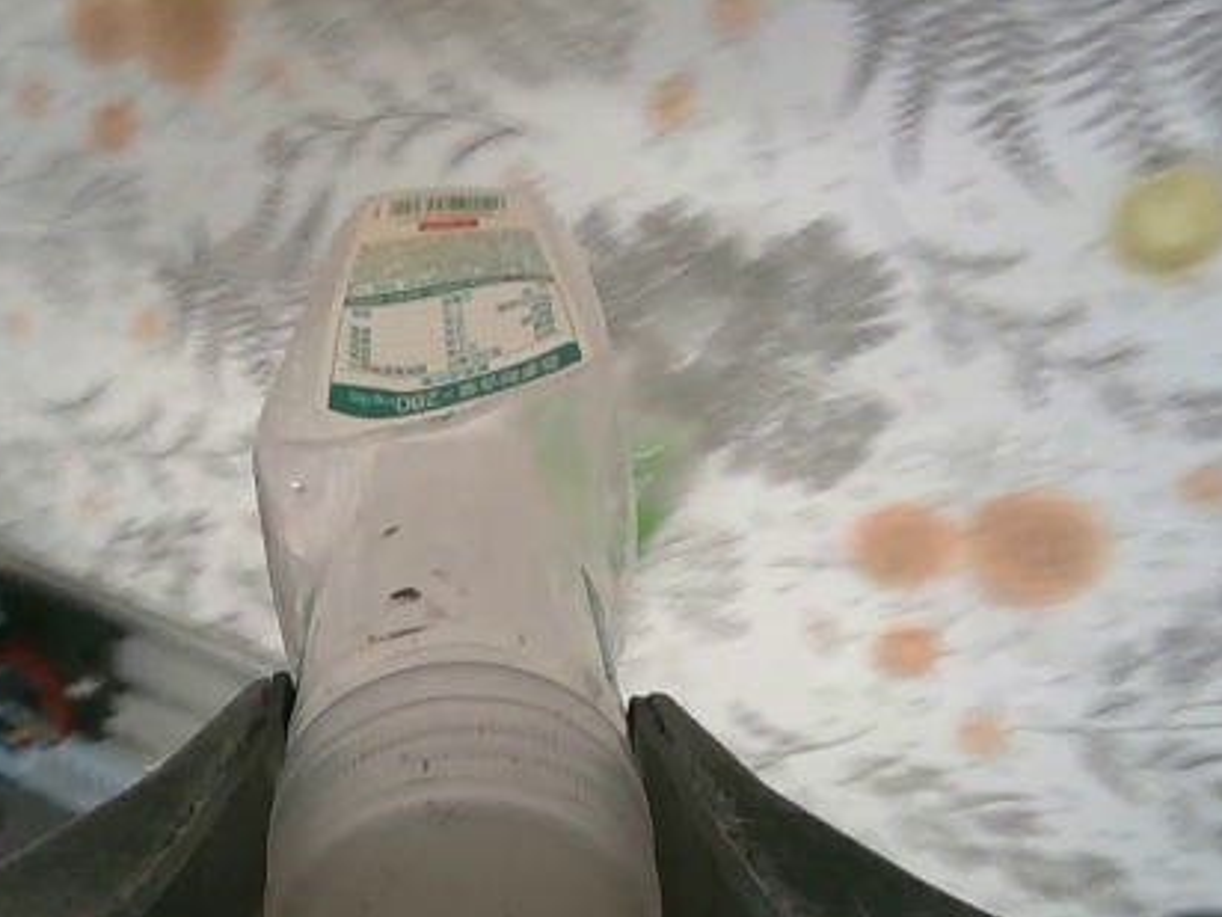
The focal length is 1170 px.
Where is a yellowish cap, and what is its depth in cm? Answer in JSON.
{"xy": [1167, 215], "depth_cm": 33.6}
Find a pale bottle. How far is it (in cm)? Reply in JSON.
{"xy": [446, 446], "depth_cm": 16.1}
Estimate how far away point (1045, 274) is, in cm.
35.4
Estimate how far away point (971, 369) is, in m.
0.371
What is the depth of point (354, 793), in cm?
11.3
